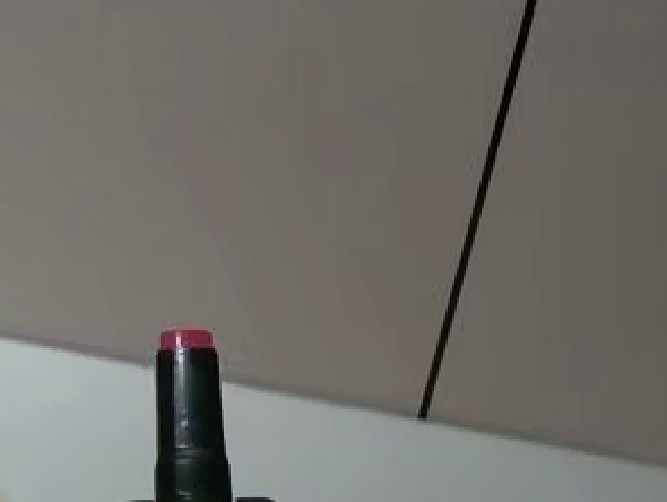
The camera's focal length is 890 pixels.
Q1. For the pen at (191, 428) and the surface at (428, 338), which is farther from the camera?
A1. The surface at (428, 338) lies farther out.

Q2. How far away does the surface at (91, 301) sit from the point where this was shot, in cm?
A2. The depth is 48.7 centimetres.

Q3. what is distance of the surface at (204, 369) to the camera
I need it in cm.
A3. I'd estimate 17.4 centimetres.

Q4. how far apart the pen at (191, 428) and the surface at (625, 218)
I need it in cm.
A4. It's about 32.0 centimetres.

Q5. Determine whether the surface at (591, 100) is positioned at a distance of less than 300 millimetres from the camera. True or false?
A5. false

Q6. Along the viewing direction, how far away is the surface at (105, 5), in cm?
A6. I'd say 40.5 centimetres.

